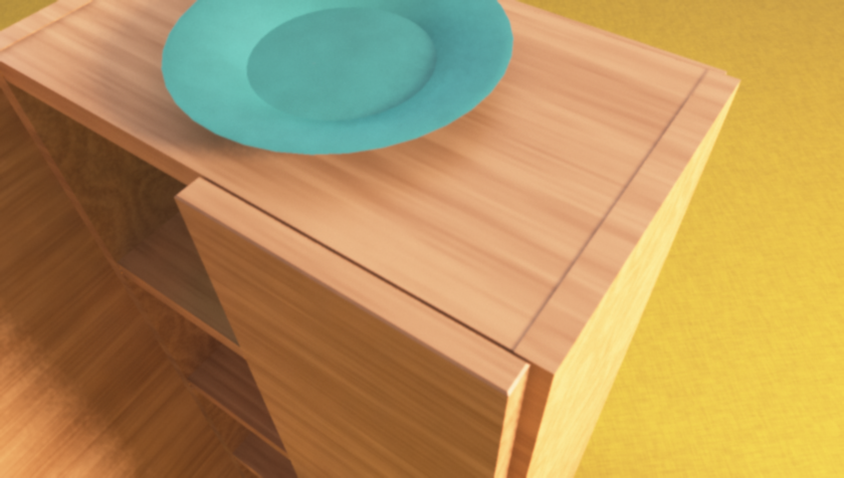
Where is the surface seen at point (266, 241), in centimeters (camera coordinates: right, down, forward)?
(-5.9, 0.1, 25.4)

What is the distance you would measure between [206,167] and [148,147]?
34 millimetres

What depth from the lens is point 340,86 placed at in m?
0.308

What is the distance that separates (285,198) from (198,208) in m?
0.034

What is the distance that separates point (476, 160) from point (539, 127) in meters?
0.035

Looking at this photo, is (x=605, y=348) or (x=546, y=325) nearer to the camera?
(x=546, y=325)

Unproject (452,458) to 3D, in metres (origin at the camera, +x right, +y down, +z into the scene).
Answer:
(0.013, 0.092, 0.279)

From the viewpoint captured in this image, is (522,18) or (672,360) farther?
(672,360)

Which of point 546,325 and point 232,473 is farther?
point 232,473

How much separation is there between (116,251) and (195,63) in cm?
21.0

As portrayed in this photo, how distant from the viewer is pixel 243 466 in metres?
0.762

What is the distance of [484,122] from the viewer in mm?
295

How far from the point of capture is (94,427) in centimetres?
52.7

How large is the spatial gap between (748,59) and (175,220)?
4.562 feet

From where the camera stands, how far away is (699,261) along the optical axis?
111.5 centimetres

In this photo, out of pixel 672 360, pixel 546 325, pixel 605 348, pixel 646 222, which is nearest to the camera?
pixel 546 325

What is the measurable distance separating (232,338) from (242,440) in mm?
355

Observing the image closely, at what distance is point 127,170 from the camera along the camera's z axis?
439 millimetres

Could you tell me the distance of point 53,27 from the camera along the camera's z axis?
0.351 m

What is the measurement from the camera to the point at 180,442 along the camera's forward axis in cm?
64.3

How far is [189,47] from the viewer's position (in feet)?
1.025

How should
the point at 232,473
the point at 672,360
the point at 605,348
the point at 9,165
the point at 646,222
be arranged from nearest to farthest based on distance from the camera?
the point at 646,222
the point at 605,348
the point at 9,165
the point at 232,473
the point at 672,360

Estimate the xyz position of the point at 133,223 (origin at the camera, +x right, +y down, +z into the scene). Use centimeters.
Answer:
(-20.1, -1.1, 46.4)
